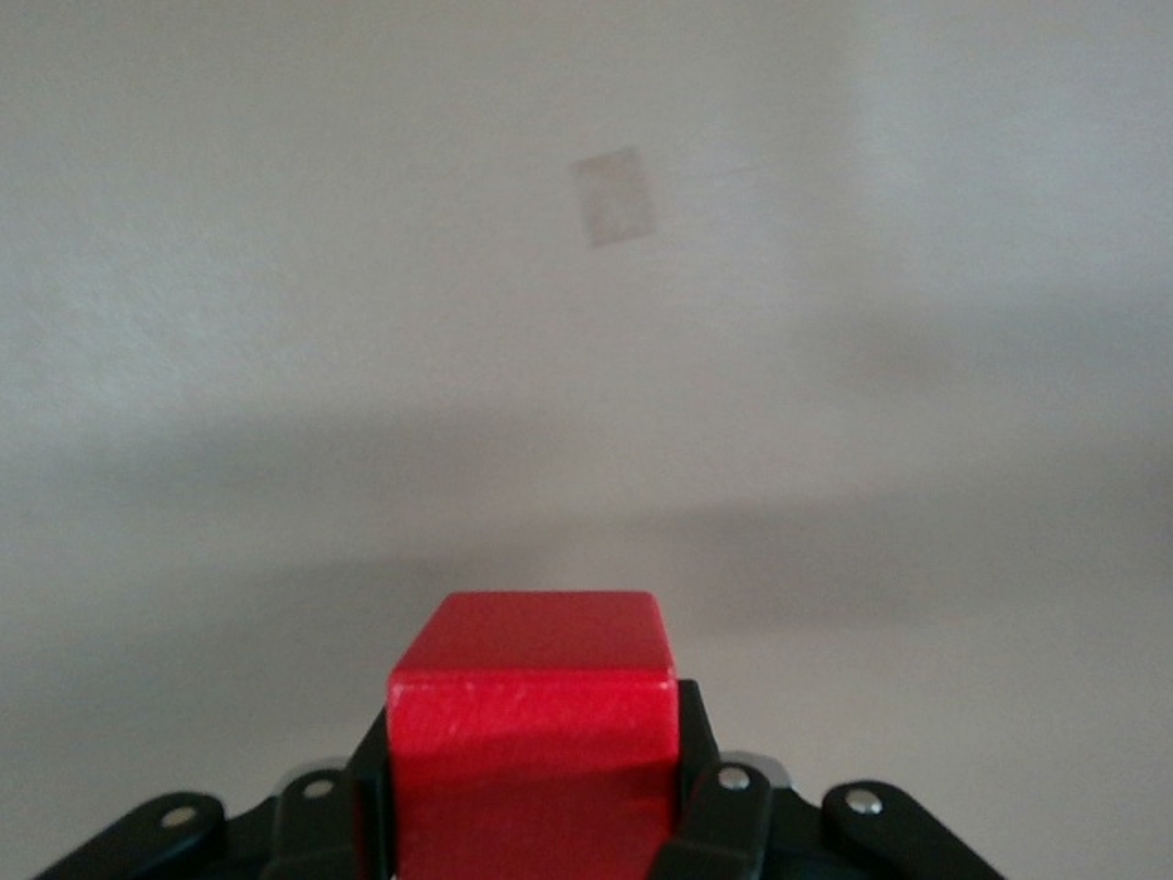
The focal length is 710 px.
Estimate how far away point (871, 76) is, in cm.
23.6
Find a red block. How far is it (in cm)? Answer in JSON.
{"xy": [532, 701], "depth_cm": 11.7}
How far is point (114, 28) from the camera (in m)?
0.226
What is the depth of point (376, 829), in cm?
12.0
